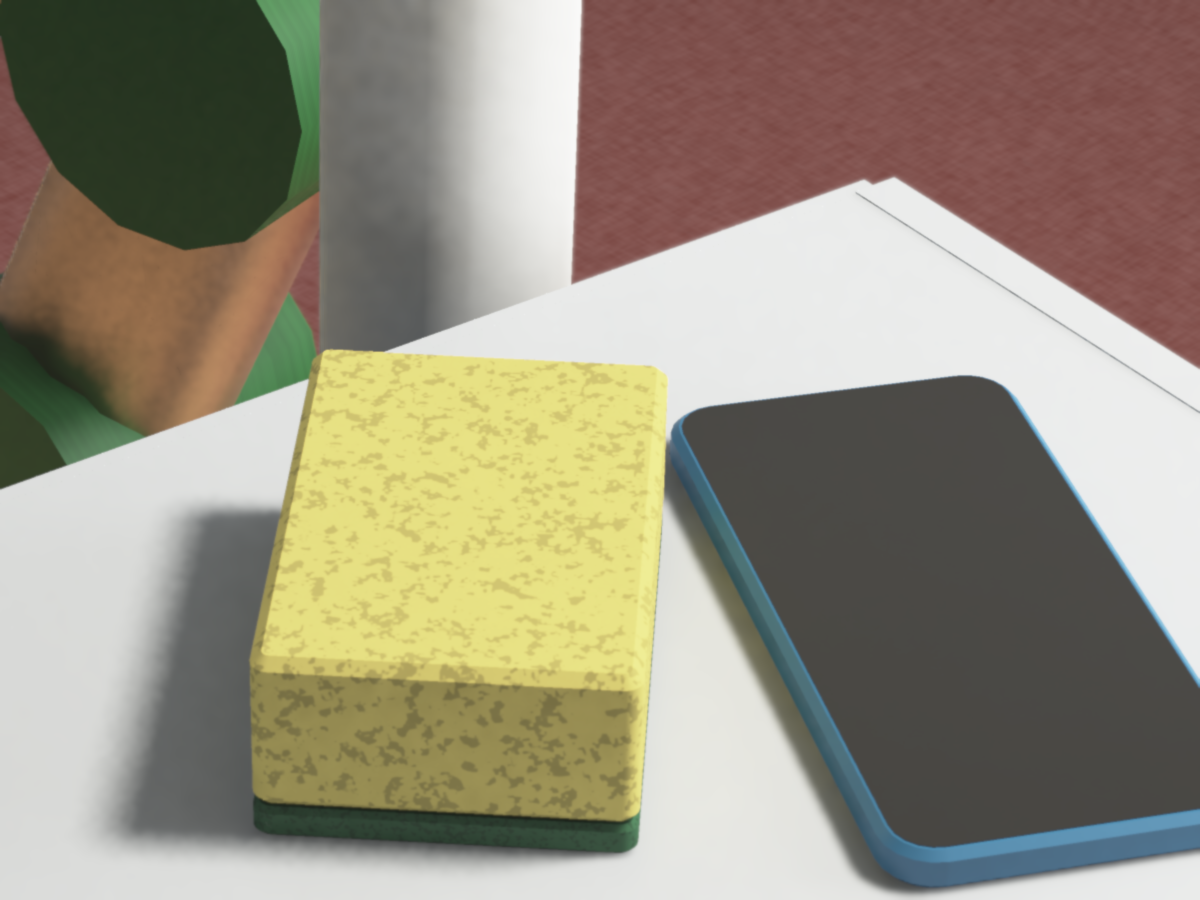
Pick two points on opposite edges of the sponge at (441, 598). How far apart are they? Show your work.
Actual size ≈ 6.6 cm
Opposite edges: (264, 589), (655, 610)
Size in pixels = √((655 − 264)² + (610 − 589)²) = 392 px
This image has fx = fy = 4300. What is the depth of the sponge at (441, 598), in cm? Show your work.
Depth = focal length × actual size ÷ size in pixels = 4300 × 6.6 ÷ 392 = 72.4 cm
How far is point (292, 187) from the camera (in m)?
1.08
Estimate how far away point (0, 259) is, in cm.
317.2
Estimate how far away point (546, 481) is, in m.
0.75
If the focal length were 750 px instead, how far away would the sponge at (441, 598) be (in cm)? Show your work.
Depth = focal length × actual size ÷ size in pixels = 750 × 6.6 ÷ 392 = 12.6 cm
